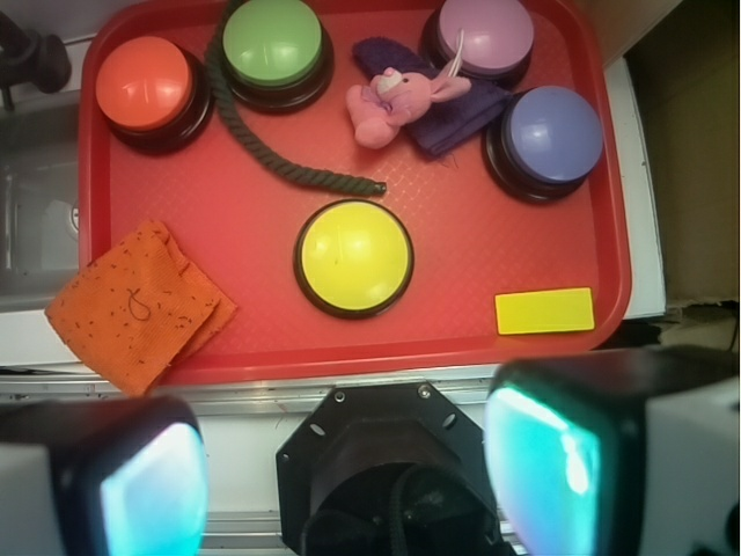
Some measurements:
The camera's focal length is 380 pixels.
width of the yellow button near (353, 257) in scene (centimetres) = 8.2
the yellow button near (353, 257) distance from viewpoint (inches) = 10.0
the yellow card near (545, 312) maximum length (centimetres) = 7.1
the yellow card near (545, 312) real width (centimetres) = 3.1
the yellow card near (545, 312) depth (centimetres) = 27.8
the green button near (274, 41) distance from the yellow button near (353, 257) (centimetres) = 16.2
